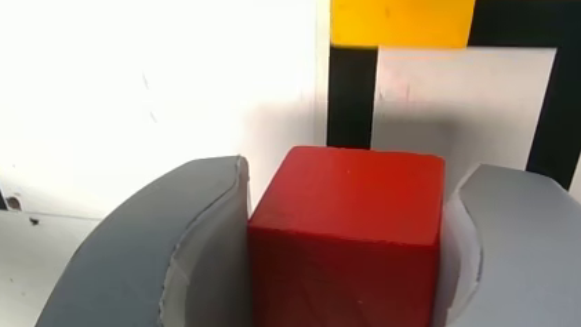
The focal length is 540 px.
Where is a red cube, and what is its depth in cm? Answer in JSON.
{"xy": [345, 218], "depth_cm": 11.3}
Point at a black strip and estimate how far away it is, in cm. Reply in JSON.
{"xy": [352, 65], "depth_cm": 20.7}
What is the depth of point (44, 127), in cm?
25.4
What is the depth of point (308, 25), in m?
0.20
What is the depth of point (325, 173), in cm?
13.1
